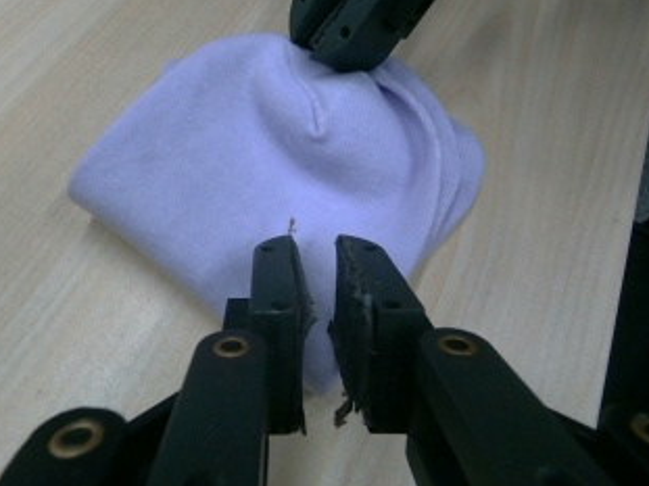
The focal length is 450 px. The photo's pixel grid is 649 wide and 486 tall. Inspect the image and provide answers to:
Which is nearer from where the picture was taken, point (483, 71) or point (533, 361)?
point (533, 361)

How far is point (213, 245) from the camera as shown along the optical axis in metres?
0.103

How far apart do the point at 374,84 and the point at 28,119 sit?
0.106 metres

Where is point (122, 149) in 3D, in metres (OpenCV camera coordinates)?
(-0.051, -0.024, 0.110)

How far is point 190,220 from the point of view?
0.113m

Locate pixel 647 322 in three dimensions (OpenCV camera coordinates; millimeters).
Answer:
(160, 40, 242)

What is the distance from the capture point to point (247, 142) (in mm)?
119

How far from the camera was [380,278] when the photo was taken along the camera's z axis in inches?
3.13

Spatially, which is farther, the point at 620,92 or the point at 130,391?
the point at 620,92

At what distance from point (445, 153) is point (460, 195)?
15 mm

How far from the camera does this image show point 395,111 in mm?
128

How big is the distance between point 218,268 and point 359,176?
0.039m

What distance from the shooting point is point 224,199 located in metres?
0.114

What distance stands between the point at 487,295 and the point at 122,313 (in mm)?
102

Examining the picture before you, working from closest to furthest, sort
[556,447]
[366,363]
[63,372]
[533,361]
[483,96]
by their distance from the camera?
1. [556,447]
2. [366,363]
3. [63,372]
4. [533,361]
5. [483,96]

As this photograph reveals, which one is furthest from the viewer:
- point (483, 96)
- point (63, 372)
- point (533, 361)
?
point (483, 96)

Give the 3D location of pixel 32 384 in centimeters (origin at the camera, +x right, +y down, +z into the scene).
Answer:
(-7.1, 3.4, 10.2)

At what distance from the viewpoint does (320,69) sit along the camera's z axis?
4.94 inches

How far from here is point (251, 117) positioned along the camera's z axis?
0.392ft

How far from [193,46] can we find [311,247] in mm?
98

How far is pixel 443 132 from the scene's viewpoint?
0.438ft

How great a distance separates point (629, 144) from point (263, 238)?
0.462ft

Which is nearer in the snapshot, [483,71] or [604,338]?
[604,338]
